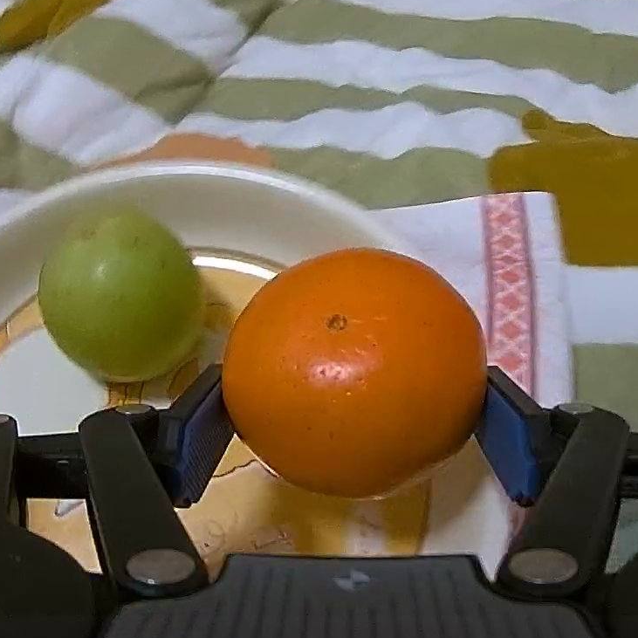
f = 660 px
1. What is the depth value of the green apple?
I'd say 179 millimeters.
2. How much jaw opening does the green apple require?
About 52 millimeters across.
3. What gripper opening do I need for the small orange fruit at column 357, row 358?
It measures about 52 millimeters.
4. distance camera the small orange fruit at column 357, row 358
Approximately 115 millimeters.
